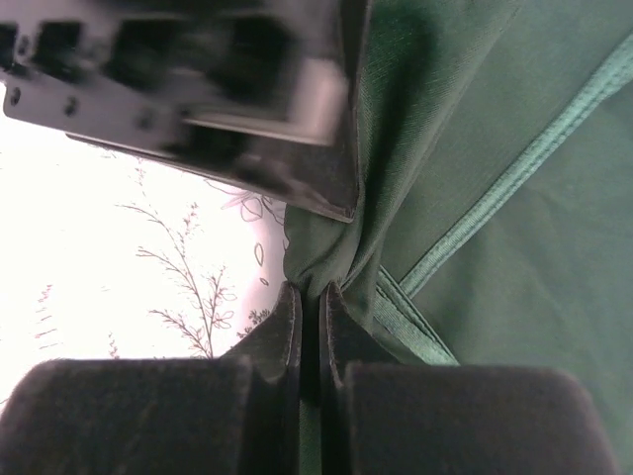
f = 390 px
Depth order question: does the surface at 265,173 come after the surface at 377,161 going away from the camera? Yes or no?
no
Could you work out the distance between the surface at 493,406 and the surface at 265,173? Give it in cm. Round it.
approx. 5 cm
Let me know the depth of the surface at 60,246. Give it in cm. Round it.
approx. 15 cm
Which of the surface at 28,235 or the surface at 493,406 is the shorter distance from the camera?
the surface at 493,406
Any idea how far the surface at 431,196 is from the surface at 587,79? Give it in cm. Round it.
approx. 8 cm
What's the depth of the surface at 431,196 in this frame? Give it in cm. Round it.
approx. 16 cm
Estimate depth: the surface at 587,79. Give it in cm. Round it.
approx. 15 cm
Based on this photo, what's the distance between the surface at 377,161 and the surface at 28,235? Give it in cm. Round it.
approx. 14 cm
